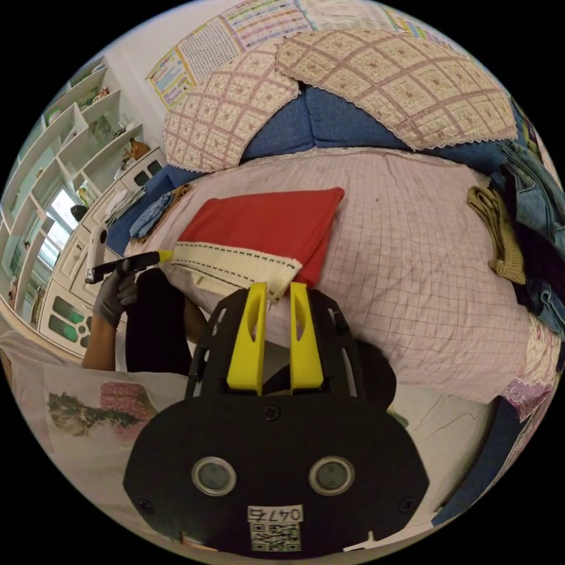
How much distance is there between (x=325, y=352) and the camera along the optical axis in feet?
0.23

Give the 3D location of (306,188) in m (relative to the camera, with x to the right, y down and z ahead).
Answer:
(0.048, -0.210, 0.323)

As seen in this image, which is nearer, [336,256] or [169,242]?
[336,256]

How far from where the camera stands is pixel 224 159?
551mm

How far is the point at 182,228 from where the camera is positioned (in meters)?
0.42

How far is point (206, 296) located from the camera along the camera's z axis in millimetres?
287

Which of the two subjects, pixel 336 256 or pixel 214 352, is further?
pixel 336 256

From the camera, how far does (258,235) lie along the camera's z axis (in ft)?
0.83

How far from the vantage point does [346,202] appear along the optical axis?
0.863 ft

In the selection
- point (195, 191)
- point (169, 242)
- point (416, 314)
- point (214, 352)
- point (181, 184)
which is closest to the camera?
point (214, 352)

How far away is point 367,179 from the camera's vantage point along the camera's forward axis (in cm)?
28.5

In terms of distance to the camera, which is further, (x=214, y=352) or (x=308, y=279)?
(x=308, y=279)

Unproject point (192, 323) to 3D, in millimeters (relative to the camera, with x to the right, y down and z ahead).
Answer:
(-289, 121, 462)

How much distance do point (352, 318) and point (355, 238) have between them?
0.12 metres

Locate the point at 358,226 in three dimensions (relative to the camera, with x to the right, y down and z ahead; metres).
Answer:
(0.113, -0.091, 0.232)

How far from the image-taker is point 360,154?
0.34 m

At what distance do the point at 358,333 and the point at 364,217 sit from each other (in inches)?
7.16

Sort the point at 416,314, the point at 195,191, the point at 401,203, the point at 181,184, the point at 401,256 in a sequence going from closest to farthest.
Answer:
the point at 416,314 → the point at 401,256 → the point at 401,203 → the point at 195,191 → the point at 181,184

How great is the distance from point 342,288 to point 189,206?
577 millimetres

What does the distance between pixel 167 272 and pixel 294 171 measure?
0.44 metres

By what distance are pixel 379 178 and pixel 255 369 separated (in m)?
0.41

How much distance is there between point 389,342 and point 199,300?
0.35m

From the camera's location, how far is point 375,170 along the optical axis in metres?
0.29
